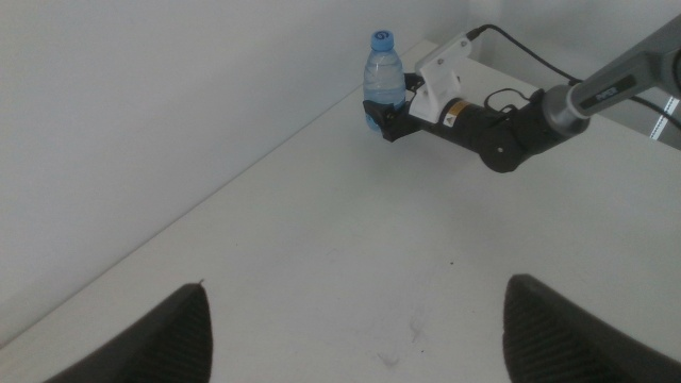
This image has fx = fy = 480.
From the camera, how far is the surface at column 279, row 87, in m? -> 0.740 meters
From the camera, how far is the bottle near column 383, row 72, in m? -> 0.680 meters
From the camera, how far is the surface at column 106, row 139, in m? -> 0.576 meters
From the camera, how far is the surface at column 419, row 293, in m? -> 0.603 meters
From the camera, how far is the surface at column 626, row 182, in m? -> 0.670 meters
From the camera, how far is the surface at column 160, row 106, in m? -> 0.607 meters
